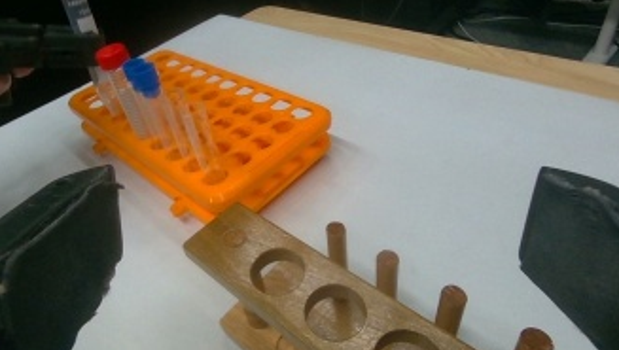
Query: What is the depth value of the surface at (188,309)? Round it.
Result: Roughly 26 cm
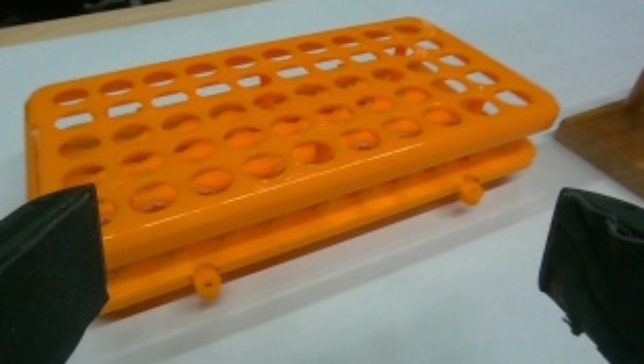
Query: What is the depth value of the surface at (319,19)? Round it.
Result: Roughly 41 cm
